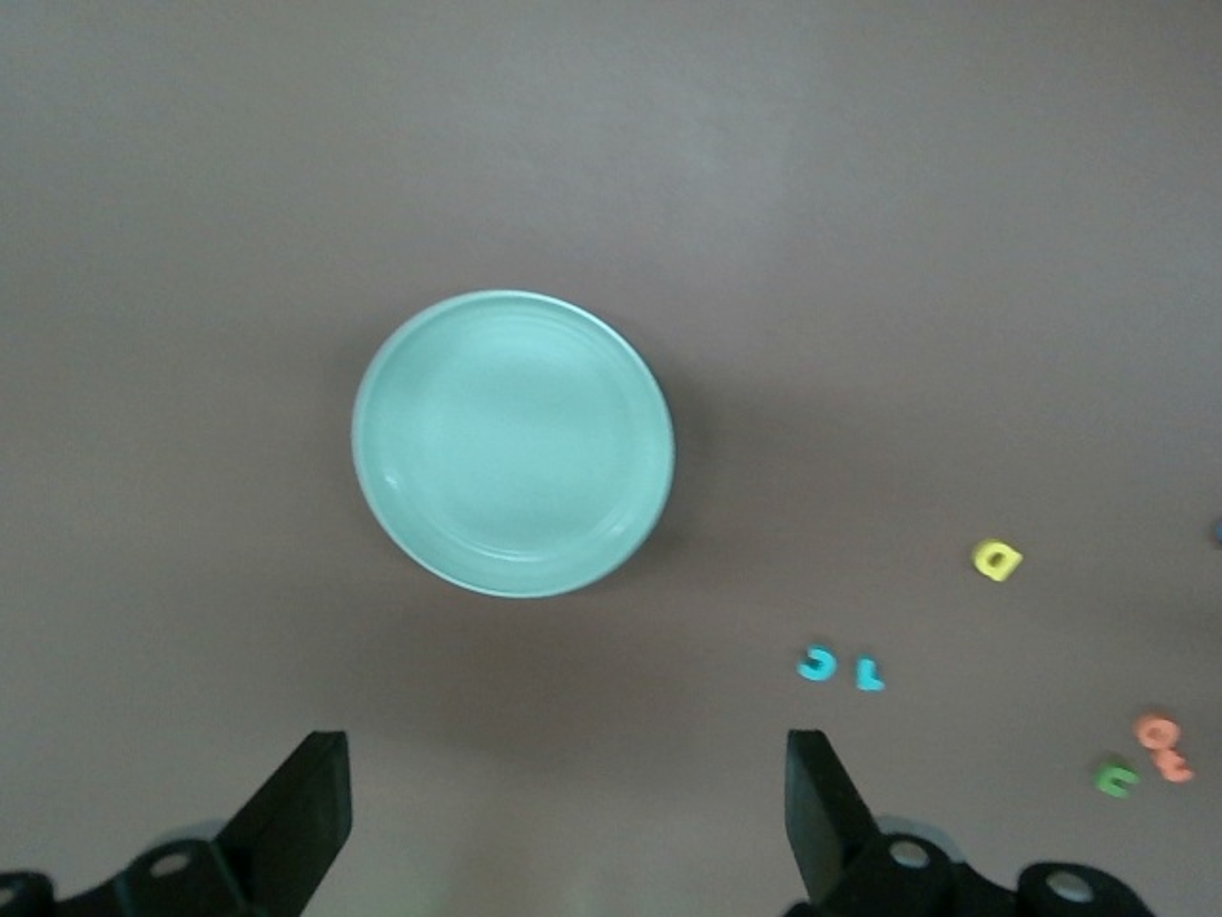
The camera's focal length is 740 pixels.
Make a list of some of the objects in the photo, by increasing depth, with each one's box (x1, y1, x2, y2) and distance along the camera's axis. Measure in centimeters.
1. turquoise plate: [351, 290, 674, 598]; 48.1 cm
2. yellow letter: [974, 539, 1023, 583]; 50.0 cm
3. orange letter: [1134, 713, 1180, 751]; 53.6 cm
4. orange letter: [1153, 749, 1193, 783]; 54.1 cm

